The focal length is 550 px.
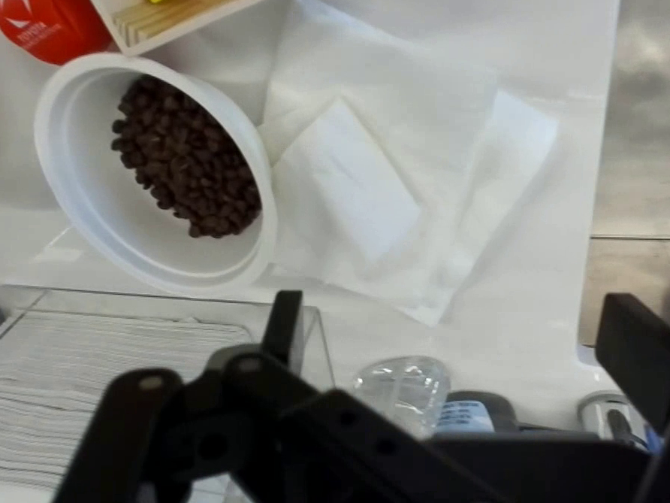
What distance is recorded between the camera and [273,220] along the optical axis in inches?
12.03

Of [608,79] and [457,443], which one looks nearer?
[457,443]

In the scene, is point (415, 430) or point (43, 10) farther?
point (415, 430)

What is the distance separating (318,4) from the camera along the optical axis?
0.283 meters

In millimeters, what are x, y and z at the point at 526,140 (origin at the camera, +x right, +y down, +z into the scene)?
(103, -59, 293)

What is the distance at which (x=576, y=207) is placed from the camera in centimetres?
31.8

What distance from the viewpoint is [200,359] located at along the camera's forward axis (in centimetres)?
43.0

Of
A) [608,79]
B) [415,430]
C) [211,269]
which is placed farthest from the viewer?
[415,430]

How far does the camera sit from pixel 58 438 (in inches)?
15.15

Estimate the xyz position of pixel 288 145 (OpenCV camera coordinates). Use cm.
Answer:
(-2.6, -6.1, 31.8)

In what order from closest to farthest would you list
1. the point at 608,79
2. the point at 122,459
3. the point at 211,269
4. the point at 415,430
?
1. the point at 122,459
2. the point at 608,79
3. the point at 211,269
4. the point at 415,430

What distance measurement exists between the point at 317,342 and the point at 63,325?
0.225 metres

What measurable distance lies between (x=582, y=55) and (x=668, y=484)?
0.245m

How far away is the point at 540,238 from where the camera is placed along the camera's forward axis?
0.336 meters

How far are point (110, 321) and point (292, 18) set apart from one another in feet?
1.038

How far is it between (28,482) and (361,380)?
243 mm

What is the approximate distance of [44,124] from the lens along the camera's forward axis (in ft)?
1.049

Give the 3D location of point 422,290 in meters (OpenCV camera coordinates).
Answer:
(0.058, 0.026, 0.366)

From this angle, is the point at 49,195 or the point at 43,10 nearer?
the point at 43,10

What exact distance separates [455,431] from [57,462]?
0.276 meters

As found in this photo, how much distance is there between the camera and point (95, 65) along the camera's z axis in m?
0.281

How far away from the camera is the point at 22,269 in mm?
488

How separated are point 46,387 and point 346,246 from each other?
270 millimetres
